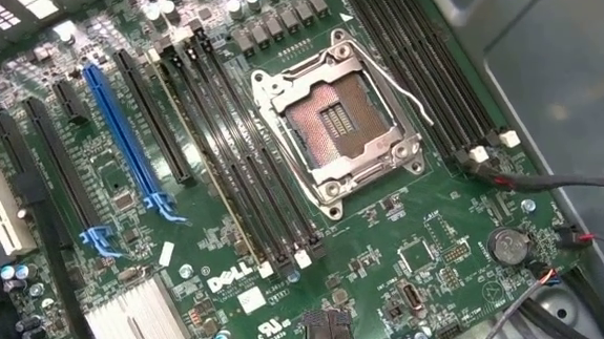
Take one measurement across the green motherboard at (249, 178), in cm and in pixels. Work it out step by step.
Actual span ≈ 22.6 cm
Edges: (71, 276), (403, 95)
Span in pixels = sqrt((403 - 71)^2 + (276 - 95)^2) = 378 px
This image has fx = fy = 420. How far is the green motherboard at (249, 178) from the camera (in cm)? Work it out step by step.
Distance = focal length * actual span / span in pixels = 420 * 22.6 / 378 = 25.1 cm
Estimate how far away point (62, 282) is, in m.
0.23
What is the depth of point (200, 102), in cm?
24.7
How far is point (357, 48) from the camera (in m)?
0.25
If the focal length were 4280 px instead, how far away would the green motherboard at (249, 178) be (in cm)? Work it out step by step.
Distance = focal length * actual span / span in pixels = 4280 * 22.6 / 378 = 255.9 cm
